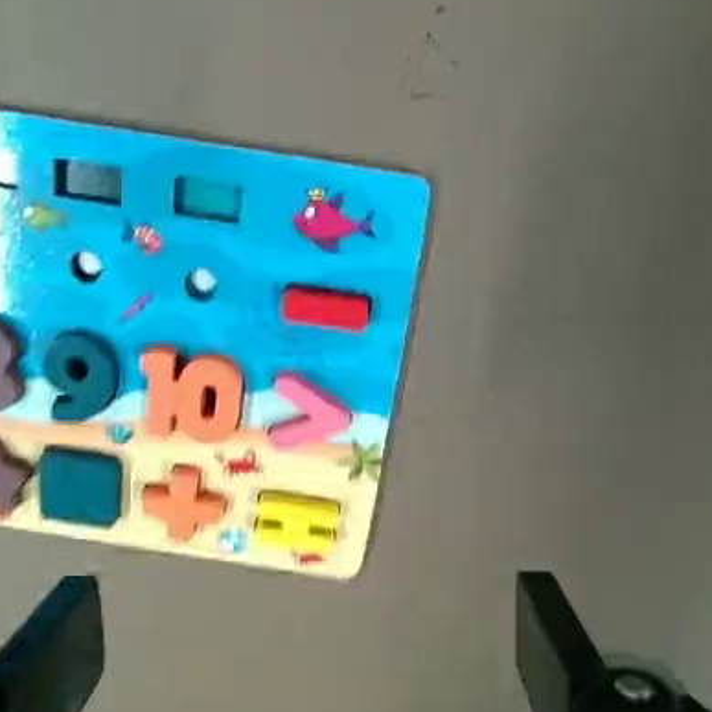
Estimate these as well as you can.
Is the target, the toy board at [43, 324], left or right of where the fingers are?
Left!
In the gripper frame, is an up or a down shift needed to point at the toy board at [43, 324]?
Move the gripper up.
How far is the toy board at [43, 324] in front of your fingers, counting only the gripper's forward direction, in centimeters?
13.9 centimeters or so.
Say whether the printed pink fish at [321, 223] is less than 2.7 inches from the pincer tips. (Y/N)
N
